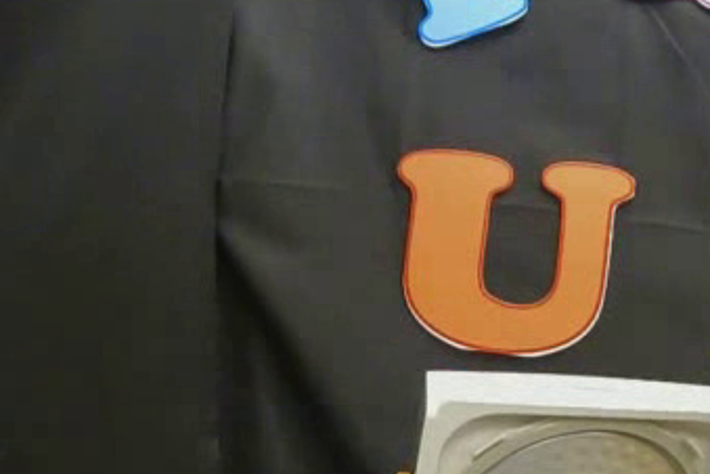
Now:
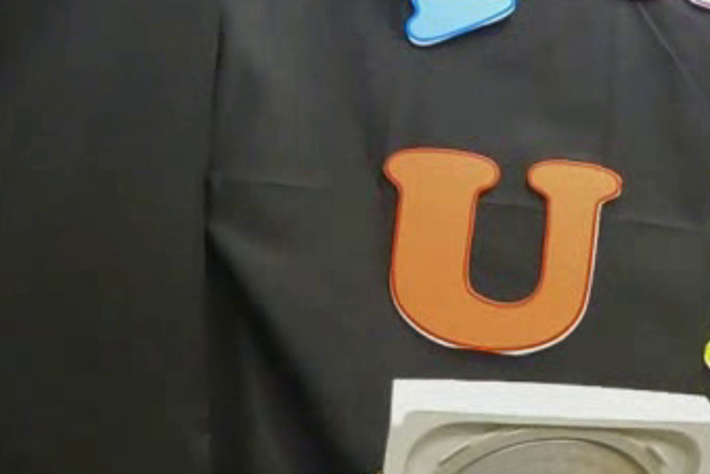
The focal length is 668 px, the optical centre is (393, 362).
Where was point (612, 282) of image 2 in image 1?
[626, 283]
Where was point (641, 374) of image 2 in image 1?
[662, 373]
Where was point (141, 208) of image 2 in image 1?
[152, 207]
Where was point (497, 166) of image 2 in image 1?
[511, 168]
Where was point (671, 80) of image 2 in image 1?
[683, 83]
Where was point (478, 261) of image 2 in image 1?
[492, 262]
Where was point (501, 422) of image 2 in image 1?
[538, 414]
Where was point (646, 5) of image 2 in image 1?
[657, 7]
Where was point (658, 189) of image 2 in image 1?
[671, 191]
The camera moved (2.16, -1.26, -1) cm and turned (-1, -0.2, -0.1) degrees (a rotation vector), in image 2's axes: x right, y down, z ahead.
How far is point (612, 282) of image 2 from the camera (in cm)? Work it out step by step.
In image 1: (626, 283)
Lens distortion: too large to triangulate
Depth by eye ≈ 85.9 cm
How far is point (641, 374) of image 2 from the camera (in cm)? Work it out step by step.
In image 1: (662, 373)
Lens distortion: too large to triangulate
Depth by eye ≈ 86.3 cm
